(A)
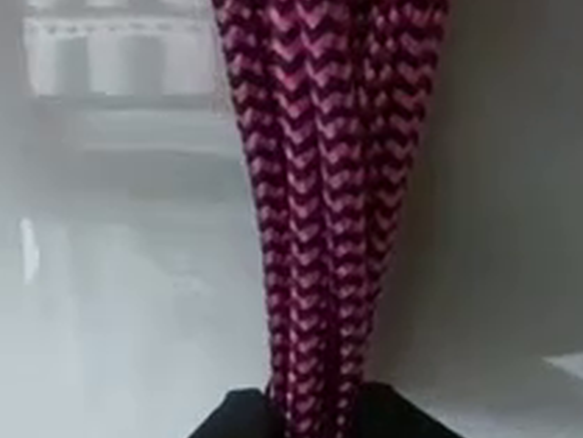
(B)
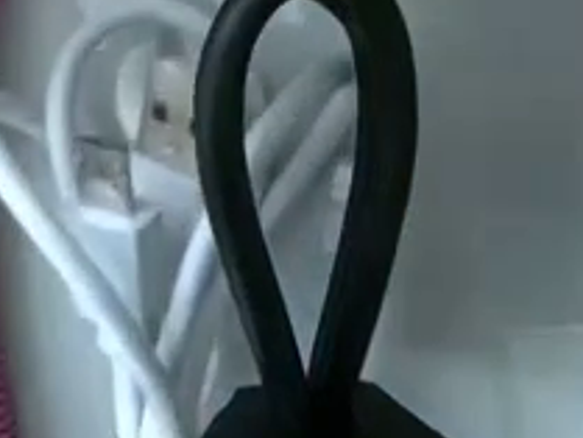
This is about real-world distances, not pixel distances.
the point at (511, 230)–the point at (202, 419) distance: 48 millimetres
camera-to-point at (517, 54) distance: 106 millimetres
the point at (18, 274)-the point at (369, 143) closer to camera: the point at (369, 143)
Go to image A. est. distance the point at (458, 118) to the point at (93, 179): 50 millimetres
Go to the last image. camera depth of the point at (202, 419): 123 millimetres
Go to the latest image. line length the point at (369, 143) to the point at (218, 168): 16 millimetres
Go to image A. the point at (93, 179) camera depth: 121 millimetres
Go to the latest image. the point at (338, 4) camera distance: 88 millimetres
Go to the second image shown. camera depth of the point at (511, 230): 114 millimetres
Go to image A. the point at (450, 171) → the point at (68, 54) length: 51 millimetres
